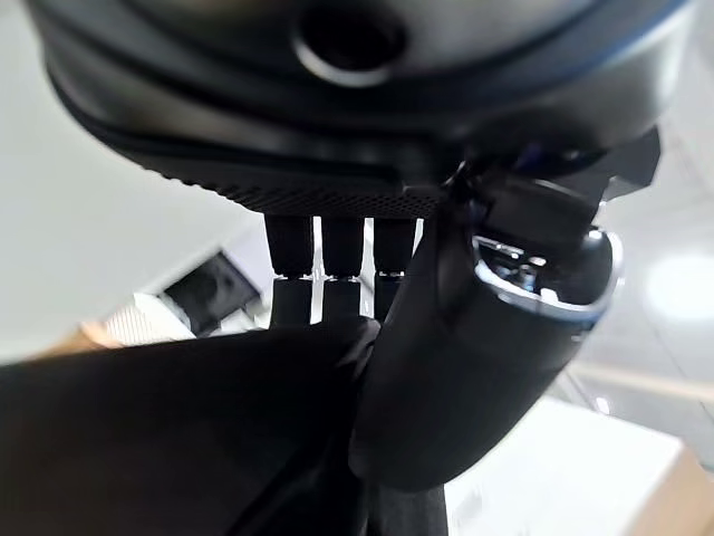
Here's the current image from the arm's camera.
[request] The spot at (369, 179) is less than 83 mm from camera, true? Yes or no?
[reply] Yes
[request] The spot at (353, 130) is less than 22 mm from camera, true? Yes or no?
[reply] No
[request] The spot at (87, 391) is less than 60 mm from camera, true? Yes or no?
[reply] No
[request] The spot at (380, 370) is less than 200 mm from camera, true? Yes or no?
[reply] Yes
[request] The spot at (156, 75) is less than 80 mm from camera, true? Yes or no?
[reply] Yes
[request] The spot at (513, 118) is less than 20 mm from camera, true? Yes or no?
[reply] No
